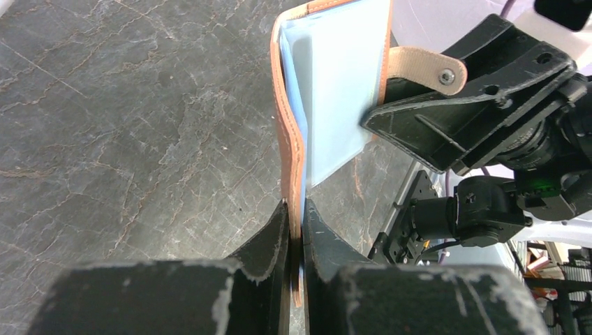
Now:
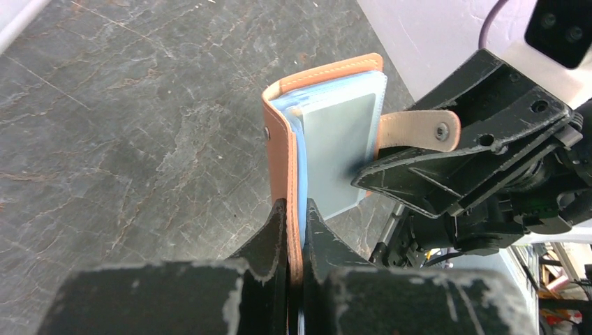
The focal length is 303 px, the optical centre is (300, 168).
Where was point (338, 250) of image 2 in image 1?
on the gripper
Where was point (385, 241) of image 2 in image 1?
[386, 231]
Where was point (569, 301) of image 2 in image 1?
[546, 279]
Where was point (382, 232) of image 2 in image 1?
[384, 221]
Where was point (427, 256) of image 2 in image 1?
[425, 245]
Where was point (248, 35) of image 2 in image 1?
[254, 15]
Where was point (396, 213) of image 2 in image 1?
[397, 202]
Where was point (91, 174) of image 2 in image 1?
[90, 169]
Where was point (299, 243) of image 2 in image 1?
moved
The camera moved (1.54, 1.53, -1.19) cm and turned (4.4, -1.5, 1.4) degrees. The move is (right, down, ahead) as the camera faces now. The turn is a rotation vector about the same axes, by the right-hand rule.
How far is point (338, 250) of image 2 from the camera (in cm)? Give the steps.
Same point in image 1: it moves with the camera, so can't triangulate
Depth by eye ≈ 8.4 cm
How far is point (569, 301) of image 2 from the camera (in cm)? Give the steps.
Same point in image 1: (546, 279)
Lens distortion: small
With the camera's turn undone = (546, 279) rotated by (-4.4, 1.5, -1.4) degrees = (571, 303)
Parallax in x = 571 - 569 = 2 px, too small to triangulate
Depth by eye ≈ 279.4 cm
